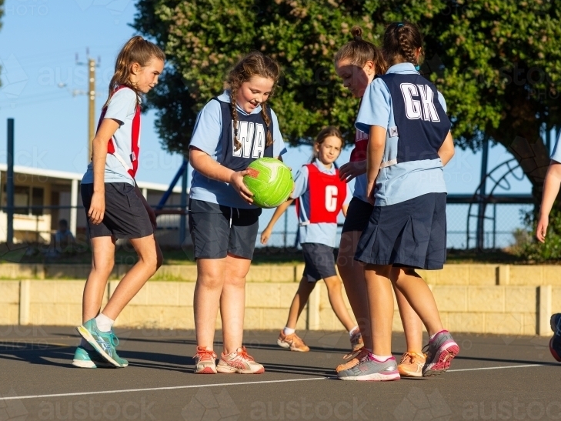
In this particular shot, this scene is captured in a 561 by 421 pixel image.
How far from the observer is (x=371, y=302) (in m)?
11.6

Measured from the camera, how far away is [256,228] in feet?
42.6

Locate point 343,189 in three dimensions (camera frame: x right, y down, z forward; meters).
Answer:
(0.56, -0.18, 18.27)

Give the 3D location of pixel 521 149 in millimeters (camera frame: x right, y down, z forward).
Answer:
(3883, -980, 33307)

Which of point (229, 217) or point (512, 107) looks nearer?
point (229, 217)

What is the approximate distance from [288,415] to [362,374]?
8.81ft

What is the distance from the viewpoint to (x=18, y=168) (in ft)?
246

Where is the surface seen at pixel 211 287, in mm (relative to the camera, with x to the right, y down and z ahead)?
(-418, 465, 12469)

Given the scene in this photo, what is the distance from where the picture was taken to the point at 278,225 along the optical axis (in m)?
42.8

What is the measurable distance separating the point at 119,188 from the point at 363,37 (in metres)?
15.8

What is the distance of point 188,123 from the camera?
132ft

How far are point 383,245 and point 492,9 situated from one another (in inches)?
680

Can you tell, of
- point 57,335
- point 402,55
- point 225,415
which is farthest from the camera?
point 57,335

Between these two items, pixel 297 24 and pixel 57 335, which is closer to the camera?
pixel 57 335

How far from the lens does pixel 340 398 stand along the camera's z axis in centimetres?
1002

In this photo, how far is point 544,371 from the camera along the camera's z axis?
13668mm

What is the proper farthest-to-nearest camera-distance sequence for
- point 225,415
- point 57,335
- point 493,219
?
point 493,219 → point 57,335 → point 225,415

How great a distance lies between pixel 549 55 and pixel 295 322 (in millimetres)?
11121

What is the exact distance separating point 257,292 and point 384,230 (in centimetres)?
1227

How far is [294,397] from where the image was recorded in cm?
1019

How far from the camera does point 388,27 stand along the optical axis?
1253 centimetres

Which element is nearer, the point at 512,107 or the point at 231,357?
the point at 231,357

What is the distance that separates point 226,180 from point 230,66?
61.3 feet
